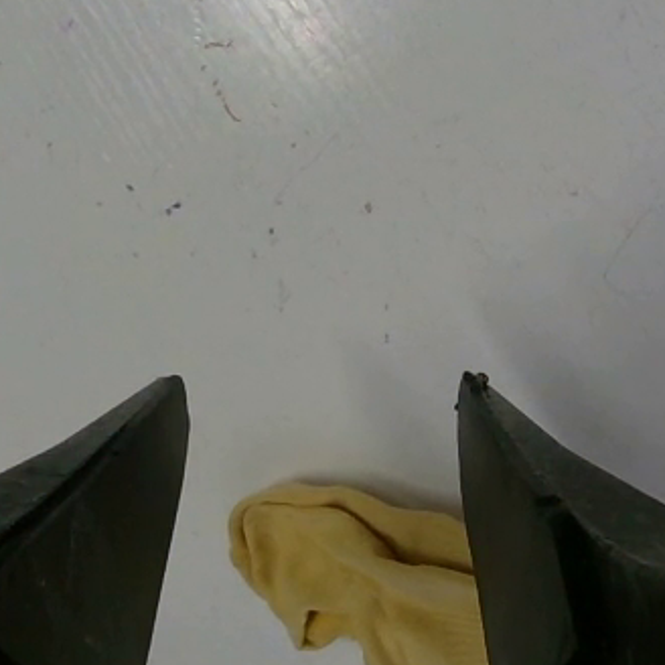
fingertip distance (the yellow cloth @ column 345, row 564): 5 inches
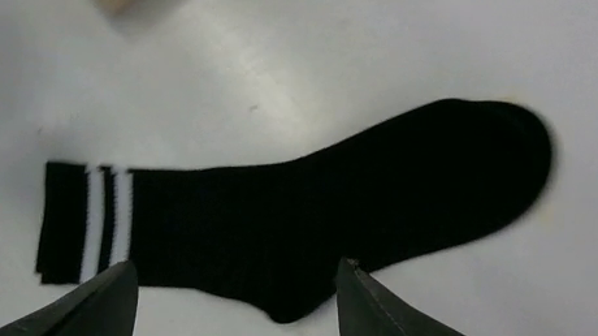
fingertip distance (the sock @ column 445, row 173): 7 inches
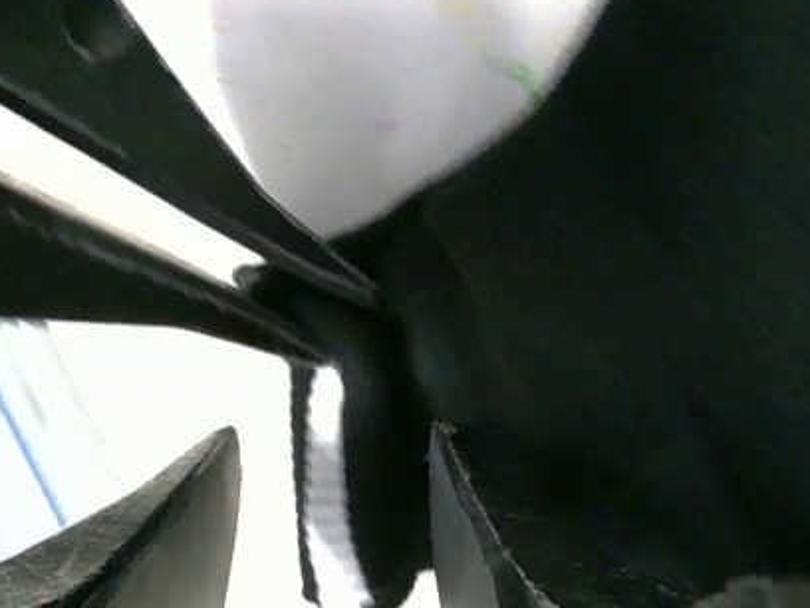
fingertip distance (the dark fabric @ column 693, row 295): 3 inches
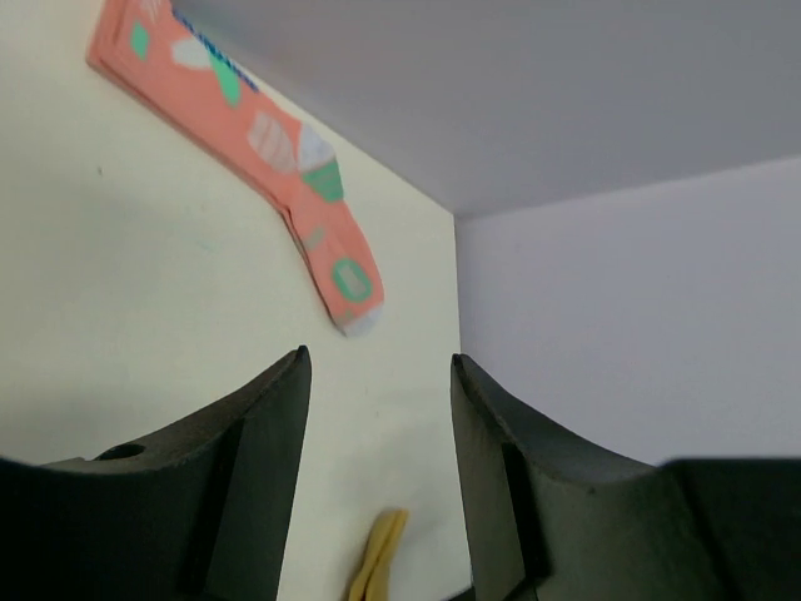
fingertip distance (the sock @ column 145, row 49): 13 inches
